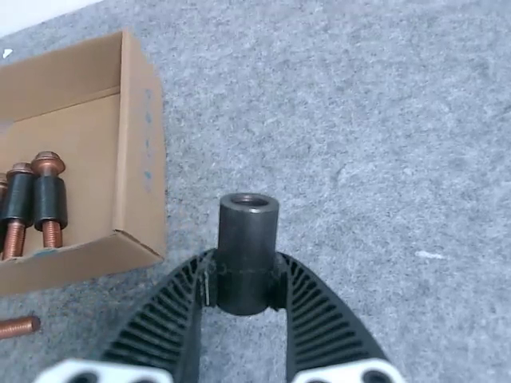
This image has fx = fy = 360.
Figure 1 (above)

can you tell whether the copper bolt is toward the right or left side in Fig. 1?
Left

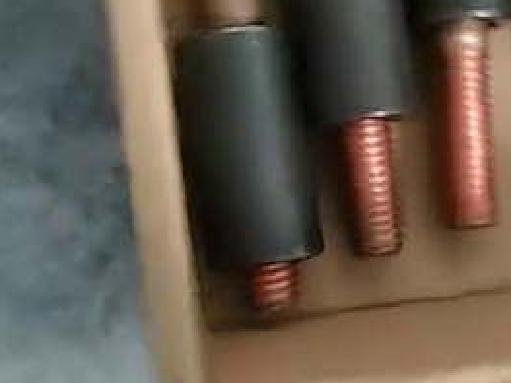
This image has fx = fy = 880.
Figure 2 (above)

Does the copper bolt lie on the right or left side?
Right

